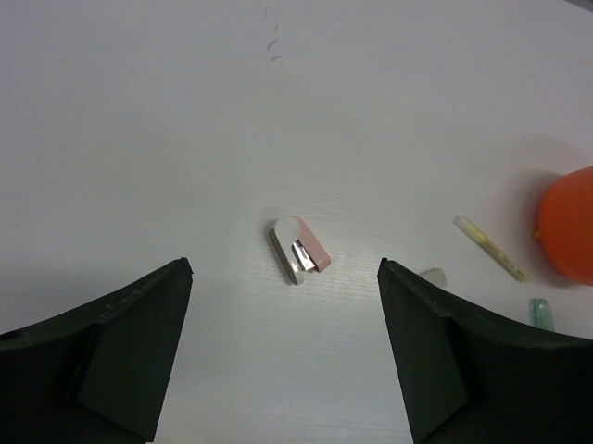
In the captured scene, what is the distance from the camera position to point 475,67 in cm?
47.4

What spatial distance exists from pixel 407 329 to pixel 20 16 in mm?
430

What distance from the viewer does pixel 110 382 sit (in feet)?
0.287

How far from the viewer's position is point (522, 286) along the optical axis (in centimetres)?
44.1

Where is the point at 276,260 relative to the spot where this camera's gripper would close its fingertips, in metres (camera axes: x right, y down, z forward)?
(-0.017, 0.019, 0.213)

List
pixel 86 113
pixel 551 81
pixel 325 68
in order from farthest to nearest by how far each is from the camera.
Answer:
1. pixel 551 81
2. pixel 325 68
3. pixel 86 113

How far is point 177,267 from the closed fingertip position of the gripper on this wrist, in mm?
41

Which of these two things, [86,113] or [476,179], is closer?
[86,113]

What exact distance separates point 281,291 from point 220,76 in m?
0.231

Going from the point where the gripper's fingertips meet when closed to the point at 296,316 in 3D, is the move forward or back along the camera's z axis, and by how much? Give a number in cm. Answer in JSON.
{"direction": "forward", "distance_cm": 20.9}

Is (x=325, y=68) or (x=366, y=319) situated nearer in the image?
(x=366, y=319)

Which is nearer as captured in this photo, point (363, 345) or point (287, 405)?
point (287, 405)

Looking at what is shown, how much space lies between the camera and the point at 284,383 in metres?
0.346

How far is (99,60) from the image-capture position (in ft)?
1.137

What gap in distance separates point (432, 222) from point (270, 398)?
0.258m

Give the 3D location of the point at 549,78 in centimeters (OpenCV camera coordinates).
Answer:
(35.4, -20.5, 50.9)

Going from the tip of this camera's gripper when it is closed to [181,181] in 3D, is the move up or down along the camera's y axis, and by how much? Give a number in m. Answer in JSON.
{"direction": "up", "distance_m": 0.058}

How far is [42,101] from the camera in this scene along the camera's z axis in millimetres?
327

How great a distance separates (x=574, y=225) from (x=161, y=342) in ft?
1.470

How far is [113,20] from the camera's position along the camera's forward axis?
0.357 metres

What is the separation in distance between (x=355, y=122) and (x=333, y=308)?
208mm

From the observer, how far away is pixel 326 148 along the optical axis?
1.301 feet

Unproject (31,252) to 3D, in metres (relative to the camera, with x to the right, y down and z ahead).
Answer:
(-0.229, 0.026, 0.305)

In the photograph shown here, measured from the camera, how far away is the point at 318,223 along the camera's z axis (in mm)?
380

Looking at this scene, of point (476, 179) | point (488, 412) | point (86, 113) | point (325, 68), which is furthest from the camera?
point (476, 179)

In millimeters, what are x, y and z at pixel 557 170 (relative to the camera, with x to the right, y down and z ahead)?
(348, -70, 485)

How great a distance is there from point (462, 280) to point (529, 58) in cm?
33.7
